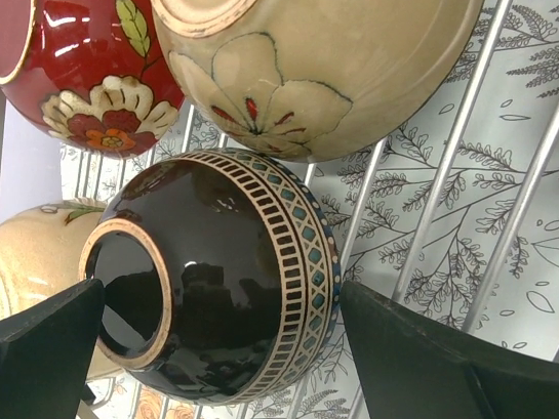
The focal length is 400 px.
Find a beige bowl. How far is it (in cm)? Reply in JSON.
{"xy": [308, 75], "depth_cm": 10.9}
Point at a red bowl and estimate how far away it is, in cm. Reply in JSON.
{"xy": [75, 59], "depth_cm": 16.5}
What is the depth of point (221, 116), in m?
0.134
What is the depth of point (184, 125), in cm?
26.0
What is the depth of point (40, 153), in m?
0.390
